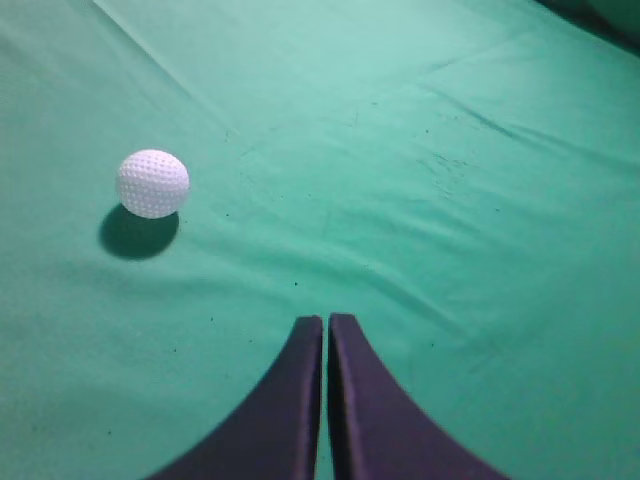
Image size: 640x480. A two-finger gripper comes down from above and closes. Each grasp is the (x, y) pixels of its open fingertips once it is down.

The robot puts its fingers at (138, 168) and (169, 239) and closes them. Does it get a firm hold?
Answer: Yes

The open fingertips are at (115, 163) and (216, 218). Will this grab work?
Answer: Yes

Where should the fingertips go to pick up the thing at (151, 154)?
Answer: [[96, 200], [206, 201]]

